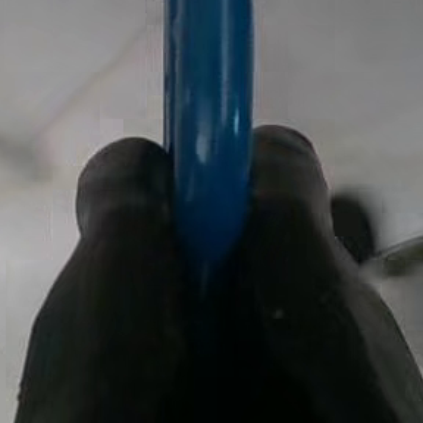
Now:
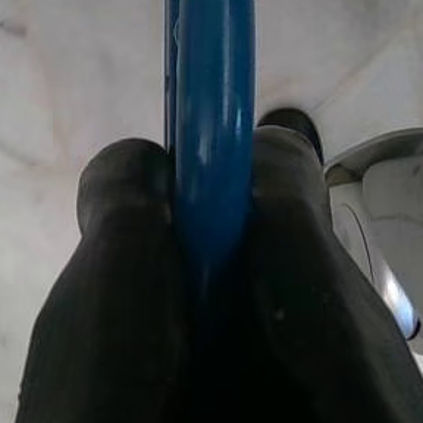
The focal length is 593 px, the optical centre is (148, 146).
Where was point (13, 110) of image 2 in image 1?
hidden
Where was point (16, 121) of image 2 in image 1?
hidden
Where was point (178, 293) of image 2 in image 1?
on the gripper
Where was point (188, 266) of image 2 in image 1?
on the gripper
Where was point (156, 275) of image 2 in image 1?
on the gripper
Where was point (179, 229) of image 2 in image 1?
on the gripper
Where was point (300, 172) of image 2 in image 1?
on the gripper
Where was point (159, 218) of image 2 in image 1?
on the gripper
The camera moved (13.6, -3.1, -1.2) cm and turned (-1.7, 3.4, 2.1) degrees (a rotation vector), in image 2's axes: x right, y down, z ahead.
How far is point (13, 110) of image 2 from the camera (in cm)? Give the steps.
In image 1: hidden, so can't triangulate
Depth ≈ 65.5 cm
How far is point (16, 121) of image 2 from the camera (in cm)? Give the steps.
In image 1: hidden, so can't triangulate
Depth ≈ 65.7 cm
